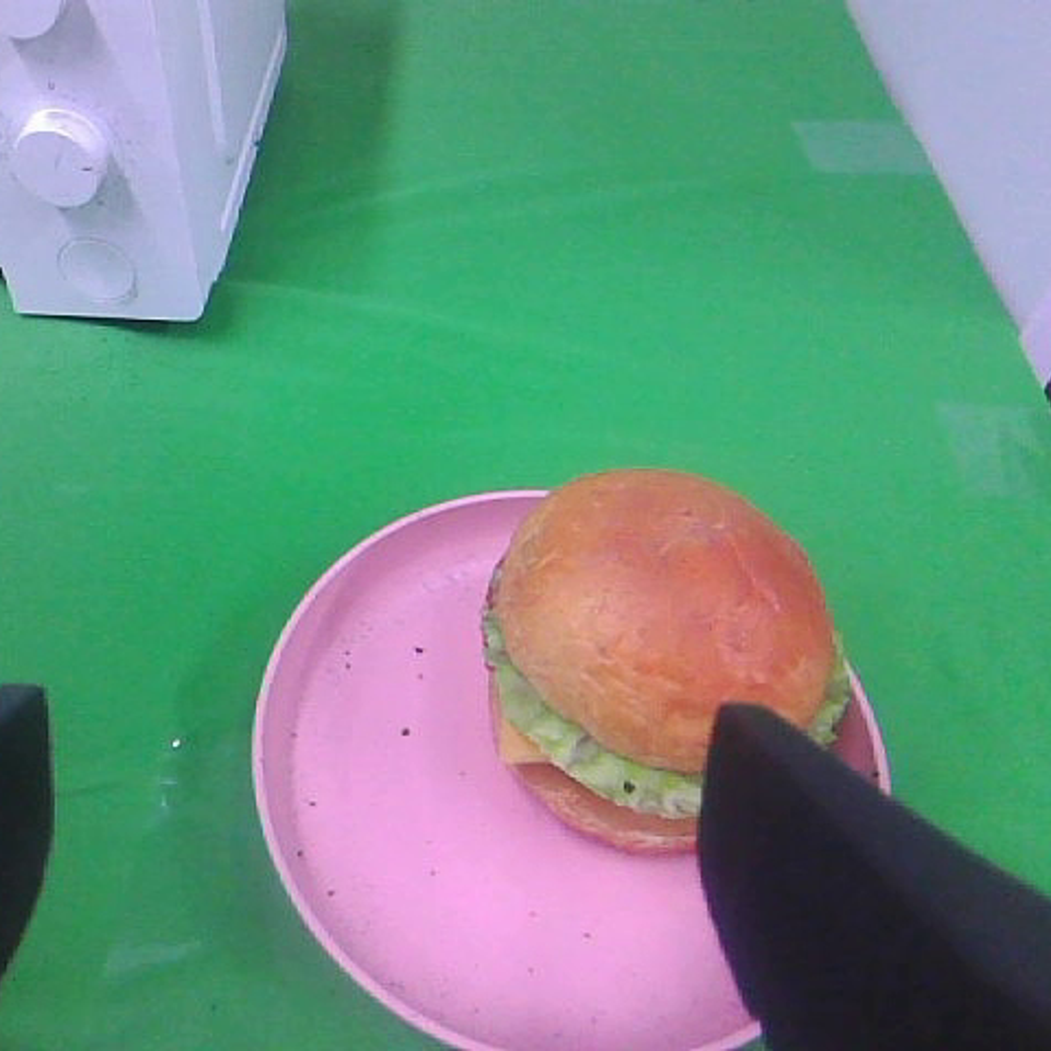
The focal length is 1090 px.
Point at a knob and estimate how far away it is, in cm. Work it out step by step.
Pixel: (60, 147)
Edges: (40, 196), (80, 116)
Size in the image = √((80 − 40)² + (196 − 116)²) = 89 px
True size ≈ 3.7 cm
Distance = focal length × true size ÷ size in the image = 1090 × 3.7 ÷ 89 = 45.3 cm
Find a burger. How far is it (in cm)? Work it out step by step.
Pixel: (653, 601)
Edges: (503, 760), (792, 539)
Size in the image = √((792 − 503)² + (760 − 539)²) = 364 px
True size ≈ 11.3 cm
Distance = focal length × true size ÷ size in the image = 1090 × 11.3 ÷ 364 = 33.8 cm
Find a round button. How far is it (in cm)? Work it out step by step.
Pixel: (93, 263)
Edges: (62, 270), (134, 270)
Size in the image = 134 − 62 = 72 px
True size ≈ 3.3 cm
Distance = focal length × true size ÷ size in the image = 1090 × 3.3 ÷ 72 = 50.0 cm
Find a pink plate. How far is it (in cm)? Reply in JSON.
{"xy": [502, 929], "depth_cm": 35.8}
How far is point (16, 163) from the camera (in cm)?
44.7
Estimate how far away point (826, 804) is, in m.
0.097
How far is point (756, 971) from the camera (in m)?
0.108
